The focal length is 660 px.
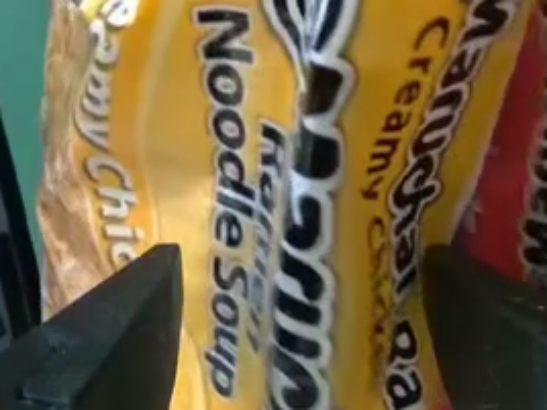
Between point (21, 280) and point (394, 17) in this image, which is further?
point (21, 280)

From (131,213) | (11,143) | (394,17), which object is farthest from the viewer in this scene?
(11,143)

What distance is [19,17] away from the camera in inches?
7.07

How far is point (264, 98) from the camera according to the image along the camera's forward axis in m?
0.09

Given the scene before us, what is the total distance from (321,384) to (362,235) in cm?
2.3

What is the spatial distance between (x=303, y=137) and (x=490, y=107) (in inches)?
1.23

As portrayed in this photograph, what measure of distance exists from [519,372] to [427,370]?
0.03m

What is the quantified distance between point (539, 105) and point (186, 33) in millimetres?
57

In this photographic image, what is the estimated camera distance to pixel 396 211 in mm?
91

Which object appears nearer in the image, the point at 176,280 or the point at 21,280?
the point at 176,280

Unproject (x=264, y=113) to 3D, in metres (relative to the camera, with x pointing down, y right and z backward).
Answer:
(-0.013, -0.001, -0.091)

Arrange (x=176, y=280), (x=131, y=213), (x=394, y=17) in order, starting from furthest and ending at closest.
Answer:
(x=131, y=213) > (x=176, y=280) > (x=394, y=17)

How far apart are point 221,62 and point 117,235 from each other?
0.04 m

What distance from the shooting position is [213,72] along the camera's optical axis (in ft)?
0.32

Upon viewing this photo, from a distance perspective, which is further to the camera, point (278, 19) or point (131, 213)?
point (131, 213)

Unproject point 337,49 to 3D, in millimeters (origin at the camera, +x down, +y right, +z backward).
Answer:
(-18, 7, -74)

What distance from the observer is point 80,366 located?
0.07 meters

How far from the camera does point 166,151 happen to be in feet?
0.36

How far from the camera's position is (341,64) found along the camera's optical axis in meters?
0.07

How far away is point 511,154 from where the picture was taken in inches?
4.37

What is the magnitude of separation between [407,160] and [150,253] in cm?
4.1

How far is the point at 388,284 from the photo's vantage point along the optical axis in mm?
96

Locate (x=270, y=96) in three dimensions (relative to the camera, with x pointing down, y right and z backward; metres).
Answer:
(-0.015, 0.000, -0.089)
